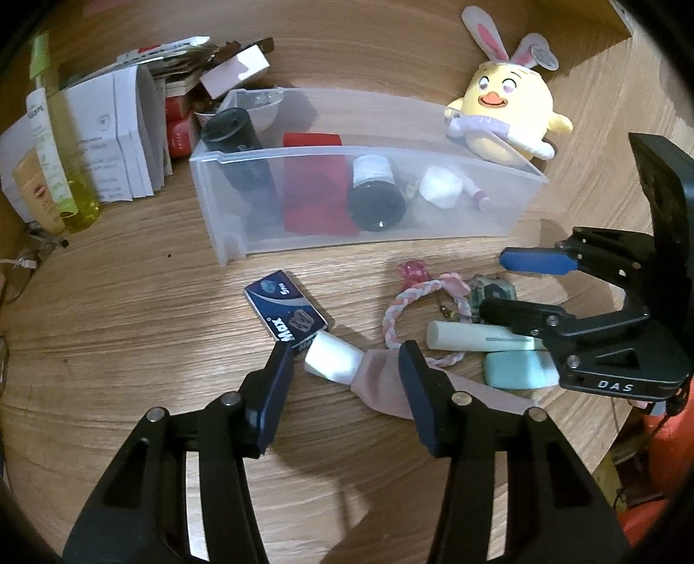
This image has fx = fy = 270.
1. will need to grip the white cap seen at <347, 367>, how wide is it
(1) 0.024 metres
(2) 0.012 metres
1
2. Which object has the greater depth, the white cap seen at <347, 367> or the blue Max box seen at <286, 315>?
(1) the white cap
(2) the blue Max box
2
